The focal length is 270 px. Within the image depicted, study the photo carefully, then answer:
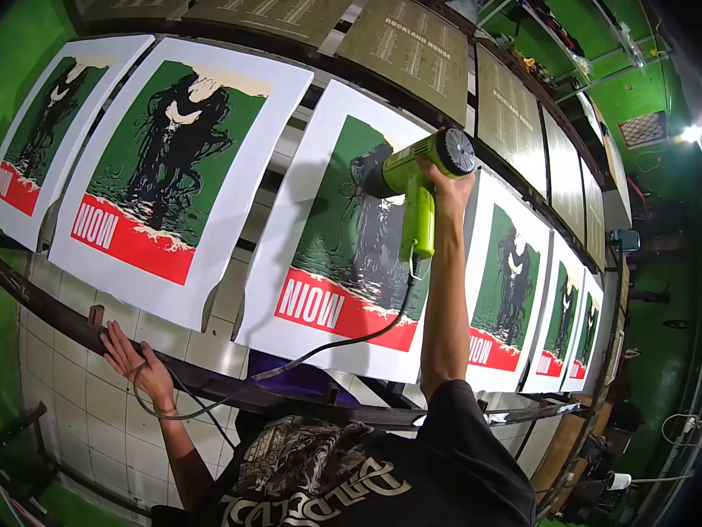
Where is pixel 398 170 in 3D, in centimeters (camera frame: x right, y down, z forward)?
(7.6, -14.7, 40.9)

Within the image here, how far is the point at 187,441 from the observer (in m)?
0.332

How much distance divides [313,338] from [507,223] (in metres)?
0.678

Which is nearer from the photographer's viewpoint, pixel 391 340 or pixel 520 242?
pixel 391 340

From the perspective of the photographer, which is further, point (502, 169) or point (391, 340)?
point (502, 169)

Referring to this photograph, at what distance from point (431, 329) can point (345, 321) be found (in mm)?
204

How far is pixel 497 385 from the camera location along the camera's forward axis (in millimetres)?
727

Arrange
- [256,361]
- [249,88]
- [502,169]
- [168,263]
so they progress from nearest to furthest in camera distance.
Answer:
[168,263]
[249,88]
[256,361]
[502,169]

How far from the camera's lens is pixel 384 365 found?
0.584 meters

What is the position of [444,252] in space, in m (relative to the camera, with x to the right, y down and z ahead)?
(0.138, -0.016, 0.381)

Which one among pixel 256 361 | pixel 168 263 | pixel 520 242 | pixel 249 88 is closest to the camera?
pixel 168 263

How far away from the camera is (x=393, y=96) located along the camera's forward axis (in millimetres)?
715

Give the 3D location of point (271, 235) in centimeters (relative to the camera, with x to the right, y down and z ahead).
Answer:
(-15.1, -5.3, 49.9)

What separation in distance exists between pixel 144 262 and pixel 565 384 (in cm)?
174.5

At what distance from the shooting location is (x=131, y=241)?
395 mm

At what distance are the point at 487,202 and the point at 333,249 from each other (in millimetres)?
496

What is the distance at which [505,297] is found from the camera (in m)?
0.740

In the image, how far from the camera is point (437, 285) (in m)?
0.396

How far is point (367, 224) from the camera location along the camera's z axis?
0.575 metres

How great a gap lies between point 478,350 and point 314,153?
0.676 m

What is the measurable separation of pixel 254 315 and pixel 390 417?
380mm

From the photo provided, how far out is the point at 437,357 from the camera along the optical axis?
38.9 cm
